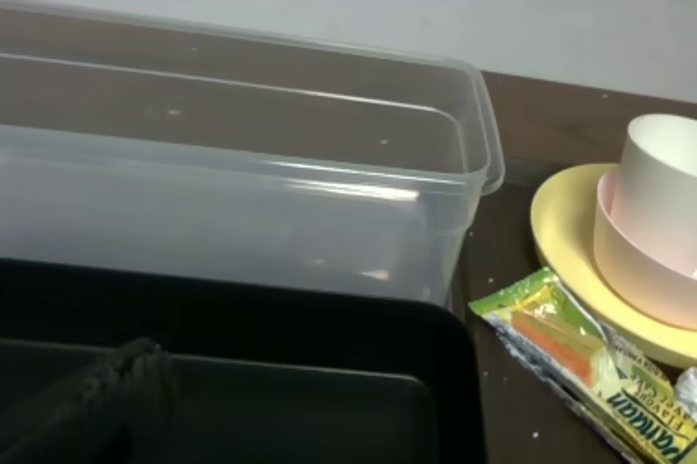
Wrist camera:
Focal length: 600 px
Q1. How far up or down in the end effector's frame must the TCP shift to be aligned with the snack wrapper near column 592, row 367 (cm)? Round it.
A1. It's 15 centimeters down in the gripper's frame.

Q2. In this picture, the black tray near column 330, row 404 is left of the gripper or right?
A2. Left, no doubt.

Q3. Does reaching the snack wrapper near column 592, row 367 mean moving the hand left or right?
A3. The answer is right.

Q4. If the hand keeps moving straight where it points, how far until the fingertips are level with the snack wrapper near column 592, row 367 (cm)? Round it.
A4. 15 centimeters more.

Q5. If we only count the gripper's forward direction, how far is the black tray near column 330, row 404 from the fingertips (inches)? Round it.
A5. Roughly 5 inches ahead of the tips.

